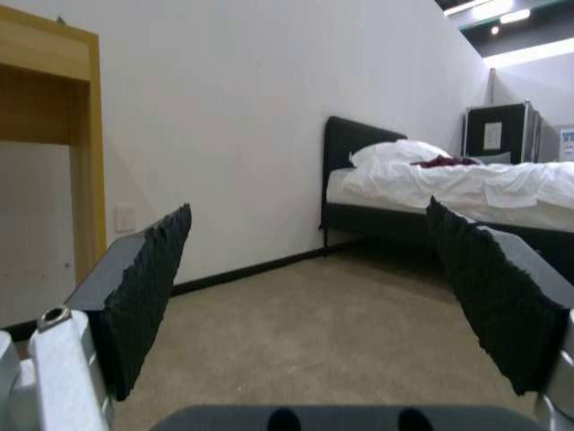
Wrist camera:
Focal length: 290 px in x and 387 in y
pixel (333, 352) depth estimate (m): 1.09
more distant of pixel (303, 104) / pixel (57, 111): pixel (303, 104)
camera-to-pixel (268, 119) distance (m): 1.89
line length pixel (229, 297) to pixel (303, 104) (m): 1.16
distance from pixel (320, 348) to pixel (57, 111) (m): 1.17
